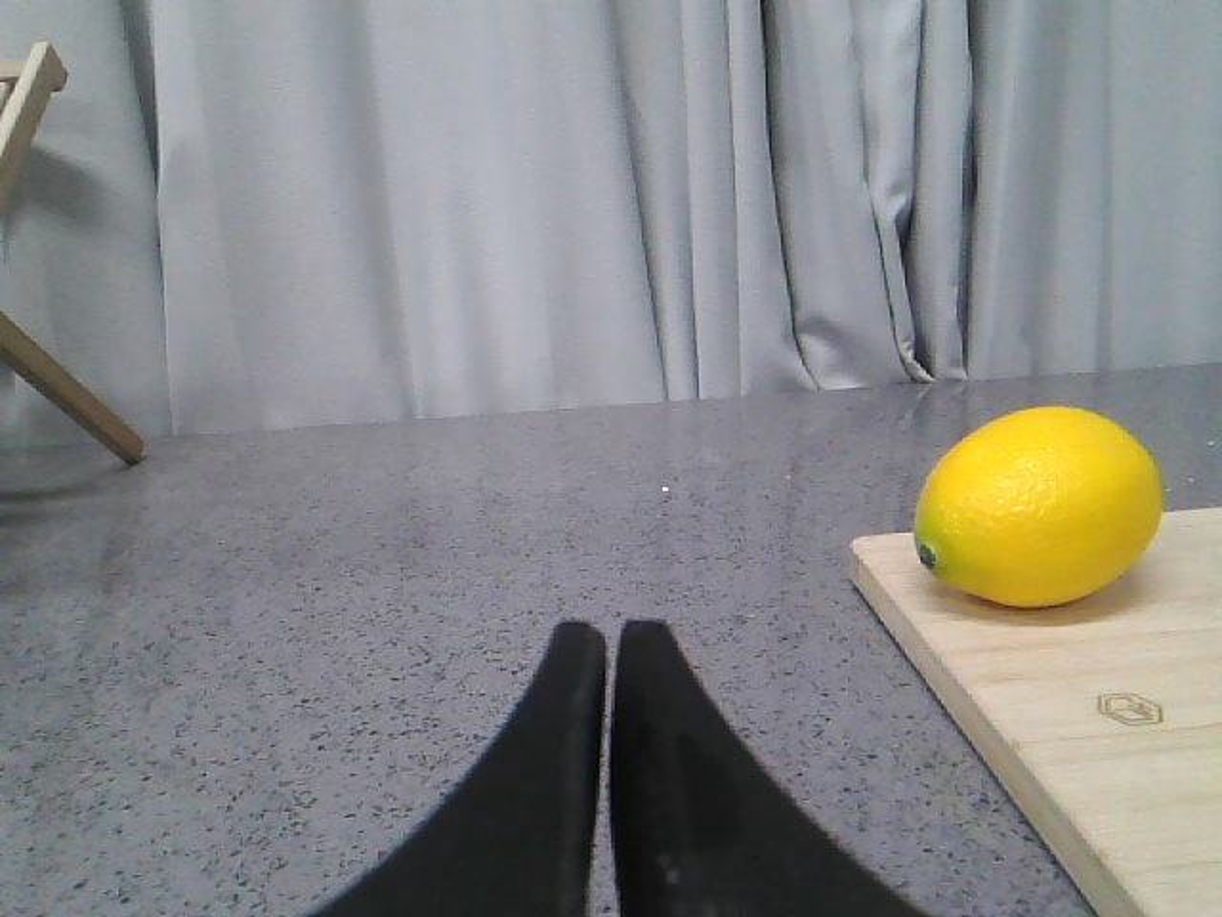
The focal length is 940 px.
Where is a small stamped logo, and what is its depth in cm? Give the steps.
Position in the image: (1127, 707)
Edges: (1098, 708), (1161, 708)
Size in the image = 1161 − 1098 = 63 px
Actual size ≈ 1.7 cm
Depth = focal length × actual size / size in the image = 940 × 1.7 / 63 = 25.4 cm
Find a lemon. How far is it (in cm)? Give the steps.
Position in the image: (1041, 507)
Edges: (1007, 605), (1073, 407)
Size in the image = √((1073 − 1007)² + (605 − 407)²) = 209 px
Actual size ≈ 7.2 cm
Depth = focal length × actual size / size in the image = 940 × 7.2 / 209 = 32.4 cm
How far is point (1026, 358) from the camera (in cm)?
74.4
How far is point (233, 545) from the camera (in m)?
0.484
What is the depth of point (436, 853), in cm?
6.5
